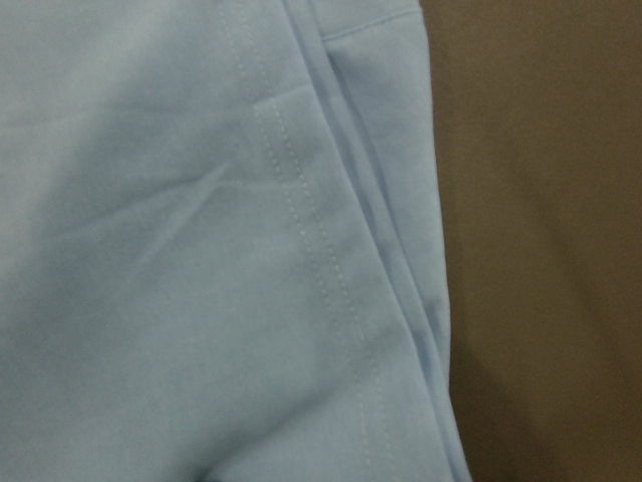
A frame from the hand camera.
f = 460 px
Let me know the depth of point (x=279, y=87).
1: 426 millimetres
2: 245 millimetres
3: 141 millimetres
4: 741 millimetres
3
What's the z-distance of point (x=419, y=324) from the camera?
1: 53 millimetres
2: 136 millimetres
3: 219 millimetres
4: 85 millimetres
2
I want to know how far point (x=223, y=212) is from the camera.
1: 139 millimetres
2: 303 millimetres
1
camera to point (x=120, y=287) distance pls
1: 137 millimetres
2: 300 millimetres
1
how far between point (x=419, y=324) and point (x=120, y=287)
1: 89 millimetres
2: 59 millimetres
1
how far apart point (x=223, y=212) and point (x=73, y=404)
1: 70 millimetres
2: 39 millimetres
1
